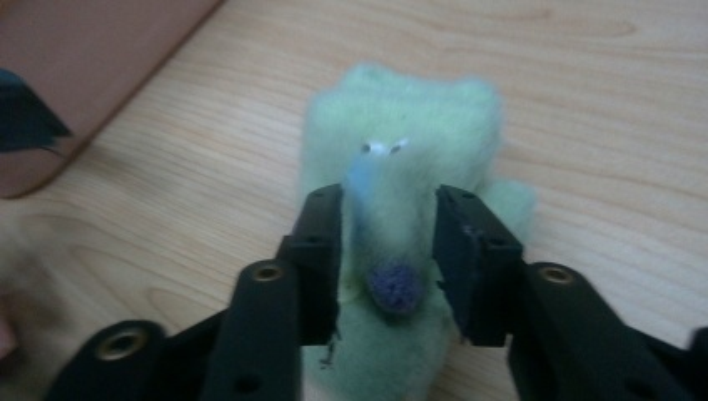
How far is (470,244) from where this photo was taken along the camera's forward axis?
74 mm

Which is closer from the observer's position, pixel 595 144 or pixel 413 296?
pixel 413 296

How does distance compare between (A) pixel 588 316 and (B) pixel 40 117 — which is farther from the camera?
(B) pixel 40 117

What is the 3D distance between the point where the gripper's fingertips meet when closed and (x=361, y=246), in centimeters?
2.1

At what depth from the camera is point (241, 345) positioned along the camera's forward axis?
2.06 inches

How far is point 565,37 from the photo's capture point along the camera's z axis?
19.4 cm

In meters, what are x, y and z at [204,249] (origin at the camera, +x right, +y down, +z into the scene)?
(-0.066, 0.022, 0.162)

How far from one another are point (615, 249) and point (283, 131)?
6.15 inches

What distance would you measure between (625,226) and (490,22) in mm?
132

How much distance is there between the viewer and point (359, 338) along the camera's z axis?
0.103 m

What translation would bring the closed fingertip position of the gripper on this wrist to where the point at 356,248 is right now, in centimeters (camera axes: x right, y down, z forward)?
(-0.8, 0.6, -1.9)

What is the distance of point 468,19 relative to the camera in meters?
0.210

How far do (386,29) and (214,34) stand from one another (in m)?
0.111

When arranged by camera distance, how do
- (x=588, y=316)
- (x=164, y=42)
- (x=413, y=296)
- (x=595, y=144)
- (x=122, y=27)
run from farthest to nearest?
(x=164, y=42) > (x=122, y=27) > (x=595, y=144) > (x=413, y=296) > (x=588, y=316)

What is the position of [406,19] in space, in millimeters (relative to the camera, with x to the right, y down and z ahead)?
(32, -108, 216)

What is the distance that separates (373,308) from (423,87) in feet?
0.228

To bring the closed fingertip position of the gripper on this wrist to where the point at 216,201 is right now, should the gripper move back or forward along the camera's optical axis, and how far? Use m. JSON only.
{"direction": "forward", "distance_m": 0.061}

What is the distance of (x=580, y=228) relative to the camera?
14.5 centimetres

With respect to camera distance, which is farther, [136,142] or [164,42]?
[164,42]

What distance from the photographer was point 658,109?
16.6 cm

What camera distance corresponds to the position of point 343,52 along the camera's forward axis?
21.0 cm

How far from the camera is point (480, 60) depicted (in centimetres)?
19.4

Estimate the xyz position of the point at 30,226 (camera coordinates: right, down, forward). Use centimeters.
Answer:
(-16.1, 1.3, 18.0)

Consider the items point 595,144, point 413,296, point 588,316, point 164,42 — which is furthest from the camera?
point 164,42

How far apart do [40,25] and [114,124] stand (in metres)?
0.057

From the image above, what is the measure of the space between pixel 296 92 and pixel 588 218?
0.501ft

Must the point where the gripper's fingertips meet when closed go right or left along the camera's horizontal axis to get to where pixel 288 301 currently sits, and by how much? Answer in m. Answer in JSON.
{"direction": "left", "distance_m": 0.020}
